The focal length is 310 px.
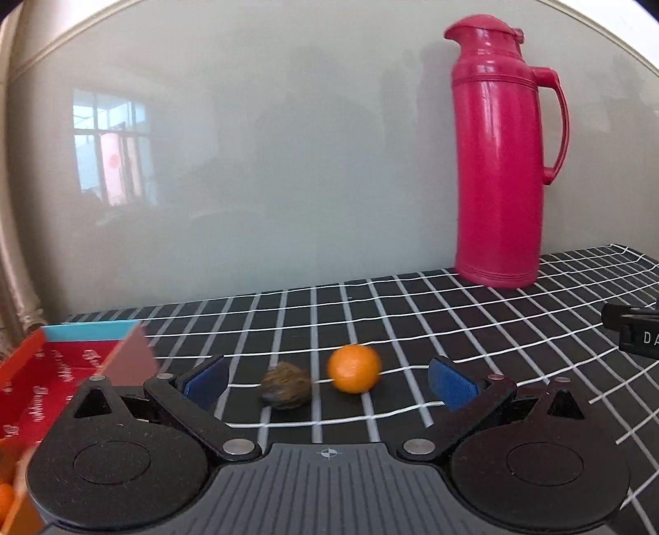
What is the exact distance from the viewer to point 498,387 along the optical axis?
0.083m

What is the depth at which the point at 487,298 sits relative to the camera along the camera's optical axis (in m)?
0.355

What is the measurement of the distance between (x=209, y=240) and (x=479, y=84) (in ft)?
1.454

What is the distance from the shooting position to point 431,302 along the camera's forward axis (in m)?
0.361

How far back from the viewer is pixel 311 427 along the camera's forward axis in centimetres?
20.7

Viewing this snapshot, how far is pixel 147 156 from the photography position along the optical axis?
382 mm

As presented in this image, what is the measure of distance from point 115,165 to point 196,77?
7.50 inches

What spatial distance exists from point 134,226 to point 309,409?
40.6cm

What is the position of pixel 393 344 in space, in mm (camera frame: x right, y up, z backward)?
(62, -60, -292)

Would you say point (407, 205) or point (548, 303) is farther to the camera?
point (407, 205)

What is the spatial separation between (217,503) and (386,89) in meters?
0.478

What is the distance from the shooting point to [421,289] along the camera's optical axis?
0.398 metres

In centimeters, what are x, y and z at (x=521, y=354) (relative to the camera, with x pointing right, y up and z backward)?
(18.3, -6.8, -24.7)

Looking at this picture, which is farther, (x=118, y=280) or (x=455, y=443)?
(x=118, y=280)

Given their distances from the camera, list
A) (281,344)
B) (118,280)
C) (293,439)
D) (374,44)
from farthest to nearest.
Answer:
(118,280)
(374,44)
(281,344)
(293,439)

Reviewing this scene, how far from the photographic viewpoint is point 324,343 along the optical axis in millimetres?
308

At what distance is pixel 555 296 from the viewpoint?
1.088ft

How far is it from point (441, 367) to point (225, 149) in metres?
0.408

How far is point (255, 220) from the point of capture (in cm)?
43.4

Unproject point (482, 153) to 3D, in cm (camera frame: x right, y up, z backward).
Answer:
(19.7, 16.7, -33.5)

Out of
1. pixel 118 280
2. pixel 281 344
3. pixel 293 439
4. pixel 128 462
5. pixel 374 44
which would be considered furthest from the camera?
pixel 118 280

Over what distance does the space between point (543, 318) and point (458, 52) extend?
41.5 centimetres

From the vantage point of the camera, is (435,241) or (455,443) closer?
(455,443)
